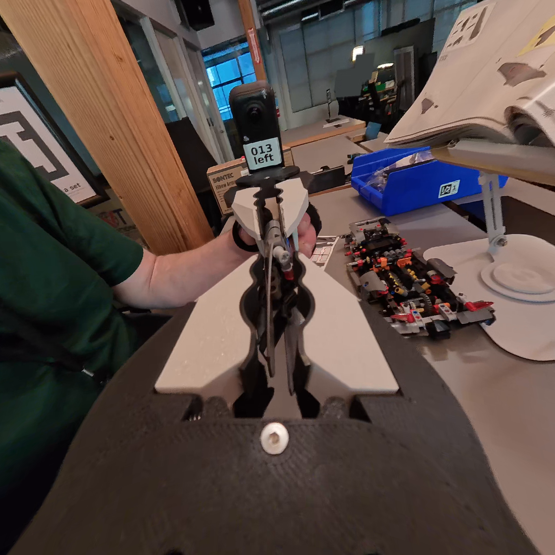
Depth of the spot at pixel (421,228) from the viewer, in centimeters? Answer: about 47.6 cm
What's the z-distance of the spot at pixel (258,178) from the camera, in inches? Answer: about 10.0 in
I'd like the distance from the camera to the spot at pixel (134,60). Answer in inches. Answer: about 25.6 in
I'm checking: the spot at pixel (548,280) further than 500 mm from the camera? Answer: no
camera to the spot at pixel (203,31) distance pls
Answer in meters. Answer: about 4.767 m
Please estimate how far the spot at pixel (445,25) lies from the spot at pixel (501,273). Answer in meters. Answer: about 7.479 m
